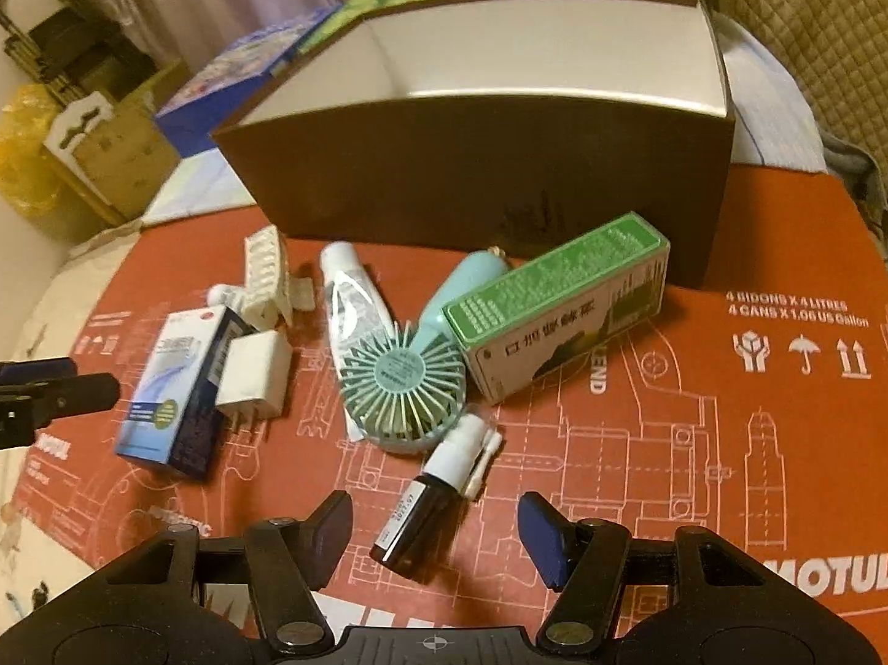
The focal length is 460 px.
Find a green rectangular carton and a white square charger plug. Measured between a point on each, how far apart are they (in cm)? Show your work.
Green rectangular carton: at (558, 304), depth ≈ 19.5 cm
White square charger plug: at (254, 375), depth ≈ 26.7 cm
Offset in the image plane ≈ 16.8 cm
Depth offset = 26.7 − 19.5 = 7.2 cm
Distance = √(offset in the image plane² + depth offset²) = √(16.8² + 7.2²) = 18.3 cm
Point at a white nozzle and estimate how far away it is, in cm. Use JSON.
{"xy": [452, 459], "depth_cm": 21.2}
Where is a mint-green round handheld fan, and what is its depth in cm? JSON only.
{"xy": [401, 387], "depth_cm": 21.6}
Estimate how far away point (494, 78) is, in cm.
38.5
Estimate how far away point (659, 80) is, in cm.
31.2
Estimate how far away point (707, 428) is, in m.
0.199
